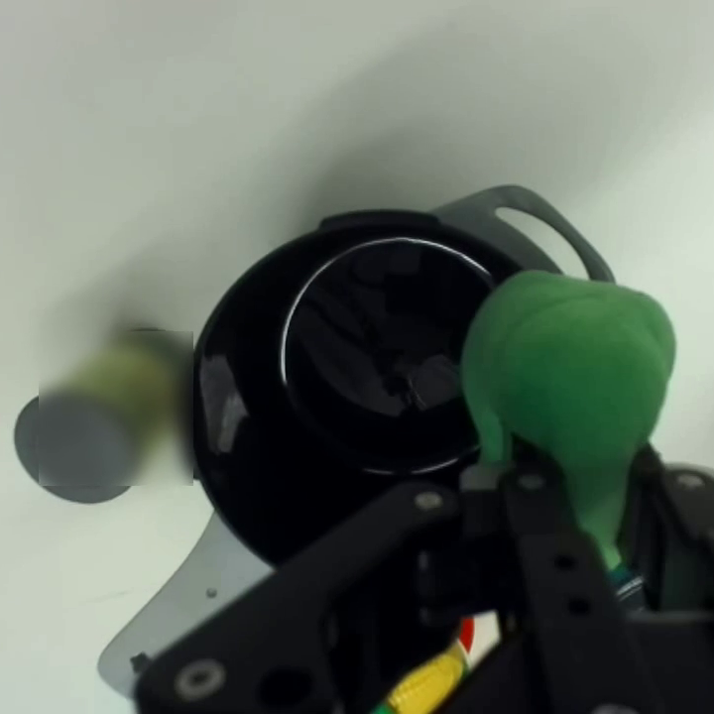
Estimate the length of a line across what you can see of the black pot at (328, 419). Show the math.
Actual size ≈ 15.7 cm
Edge pixels: (196, 472), (579, 235)
Apparent size = √((579 − 196)² + (472 − 235)²) = 450 px
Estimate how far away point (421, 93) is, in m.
0.25
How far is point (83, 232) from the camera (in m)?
0.28
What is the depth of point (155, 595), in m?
0.35
